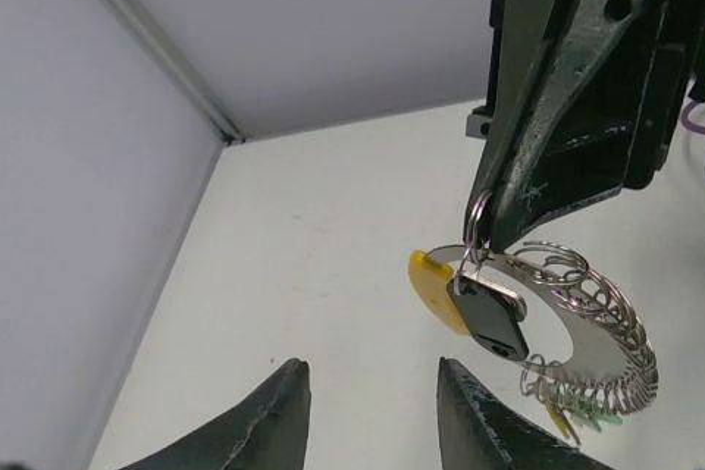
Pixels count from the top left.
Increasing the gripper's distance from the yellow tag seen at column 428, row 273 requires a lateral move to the left.
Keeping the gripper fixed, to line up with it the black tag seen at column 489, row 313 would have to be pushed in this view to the left.
